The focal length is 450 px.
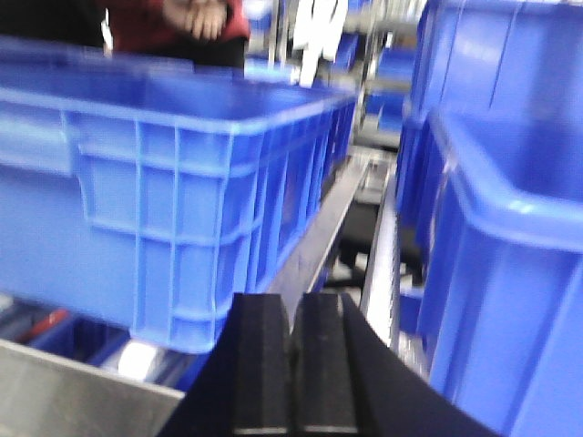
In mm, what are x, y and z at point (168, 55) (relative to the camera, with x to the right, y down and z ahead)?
(-324, -389, 1198)

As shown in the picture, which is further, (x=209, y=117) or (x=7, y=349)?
(x=209, y=117)

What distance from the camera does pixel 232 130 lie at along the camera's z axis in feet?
0.879

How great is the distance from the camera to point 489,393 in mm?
232

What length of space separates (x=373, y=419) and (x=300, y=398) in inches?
0.57

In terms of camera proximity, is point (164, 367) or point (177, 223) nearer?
point (177, 223)

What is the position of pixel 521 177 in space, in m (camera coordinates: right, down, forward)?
(0.297, -0.032, 0.588)

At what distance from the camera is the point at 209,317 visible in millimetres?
309

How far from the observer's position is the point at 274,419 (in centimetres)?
7.2

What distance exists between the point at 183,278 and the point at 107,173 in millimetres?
85

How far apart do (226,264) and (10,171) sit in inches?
6.29

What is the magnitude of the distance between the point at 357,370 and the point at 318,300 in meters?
0.026

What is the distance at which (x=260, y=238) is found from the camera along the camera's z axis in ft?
1.241

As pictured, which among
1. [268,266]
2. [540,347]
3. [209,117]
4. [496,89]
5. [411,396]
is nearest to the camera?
[411,396]

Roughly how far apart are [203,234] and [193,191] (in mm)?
30

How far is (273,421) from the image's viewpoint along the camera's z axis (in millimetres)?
71

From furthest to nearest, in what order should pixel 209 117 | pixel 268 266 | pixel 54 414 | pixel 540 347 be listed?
pixel 209 117 > pixel 268 266 > pixel 54 414 > pixel 540 347

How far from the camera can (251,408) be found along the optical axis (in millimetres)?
73

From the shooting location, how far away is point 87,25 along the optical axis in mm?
1324

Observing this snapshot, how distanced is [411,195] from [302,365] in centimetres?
60.5

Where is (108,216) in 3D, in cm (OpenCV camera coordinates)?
(-12.2, 1.0, 30.3)

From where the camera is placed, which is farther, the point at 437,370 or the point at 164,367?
the point at 164,367

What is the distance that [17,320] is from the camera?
1.209 ft
